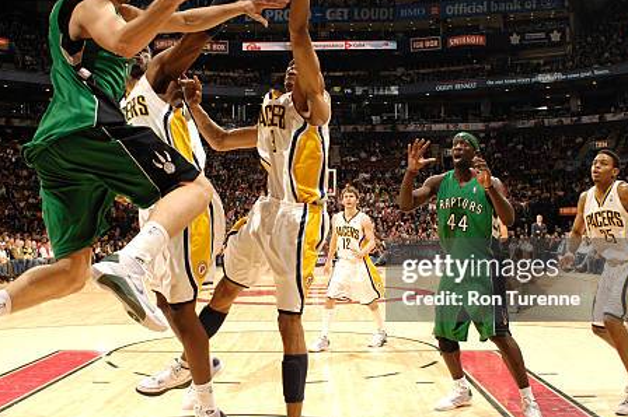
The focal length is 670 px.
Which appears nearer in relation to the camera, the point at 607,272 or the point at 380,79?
the point at 607,272

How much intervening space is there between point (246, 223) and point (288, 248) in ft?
1.67

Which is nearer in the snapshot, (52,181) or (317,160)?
(52,181)

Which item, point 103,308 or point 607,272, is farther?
point 103,308

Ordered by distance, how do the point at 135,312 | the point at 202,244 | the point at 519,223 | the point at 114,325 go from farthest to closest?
the point at 519,223 → the point at 114,325 → the point at 202,244 → the point at 135,312

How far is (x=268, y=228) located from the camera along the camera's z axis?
4337mm

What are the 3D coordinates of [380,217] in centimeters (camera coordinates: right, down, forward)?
(298, 40, 3001)

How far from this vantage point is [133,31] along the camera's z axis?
2.81 m

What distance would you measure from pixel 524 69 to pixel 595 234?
3289 centimetres

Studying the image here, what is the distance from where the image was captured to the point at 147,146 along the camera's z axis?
9.90ft

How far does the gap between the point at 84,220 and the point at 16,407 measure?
9.12ft

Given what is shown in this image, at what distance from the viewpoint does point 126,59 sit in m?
3.31

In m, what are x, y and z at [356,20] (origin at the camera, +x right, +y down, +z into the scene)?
(2.47, -10.91, 38.32)

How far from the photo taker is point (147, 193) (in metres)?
3.05

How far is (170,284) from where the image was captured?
410 centimetres

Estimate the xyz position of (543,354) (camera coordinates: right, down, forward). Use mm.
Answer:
(2741, 1749, 8078)

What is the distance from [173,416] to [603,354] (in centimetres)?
537

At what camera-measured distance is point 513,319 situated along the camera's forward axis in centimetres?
1186

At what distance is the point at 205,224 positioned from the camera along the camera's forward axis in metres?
4.45

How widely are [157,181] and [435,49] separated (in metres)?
37.0

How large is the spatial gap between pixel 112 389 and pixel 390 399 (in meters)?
2.46

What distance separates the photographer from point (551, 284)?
1533 cm

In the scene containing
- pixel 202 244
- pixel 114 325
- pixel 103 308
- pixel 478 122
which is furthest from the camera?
pixel 478 122
